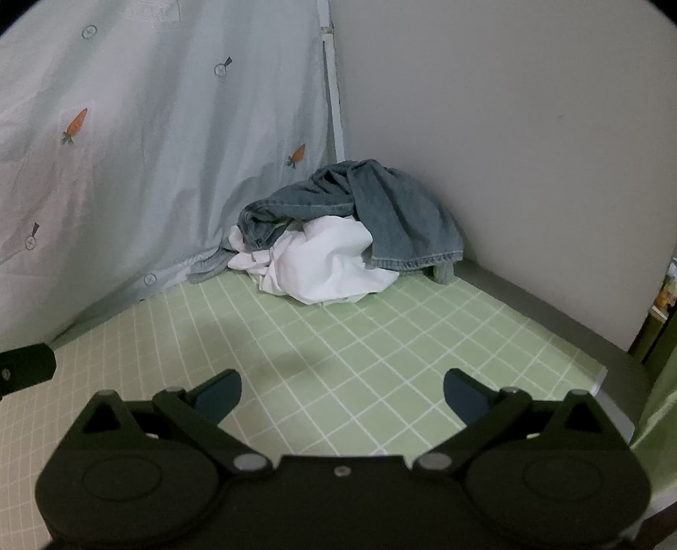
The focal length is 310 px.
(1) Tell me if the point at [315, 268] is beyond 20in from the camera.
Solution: No
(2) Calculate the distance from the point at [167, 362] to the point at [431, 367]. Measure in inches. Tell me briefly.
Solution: I'd say 15.1in.
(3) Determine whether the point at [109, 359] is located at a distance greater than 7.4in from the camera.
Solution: Yes
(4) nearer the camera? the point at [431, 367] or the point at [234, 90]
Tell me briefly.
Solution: Should be the point at [431, 367].
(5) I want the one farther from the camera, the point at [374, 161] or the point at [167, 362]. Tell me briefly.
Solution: The point at [374, 161], by depth.
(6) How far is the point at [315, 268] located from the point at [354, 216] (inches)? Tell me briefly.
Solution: 4.6in or so.
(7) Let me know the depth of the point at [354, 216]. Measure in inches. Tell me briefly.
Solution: I'd estimate 19.1in.
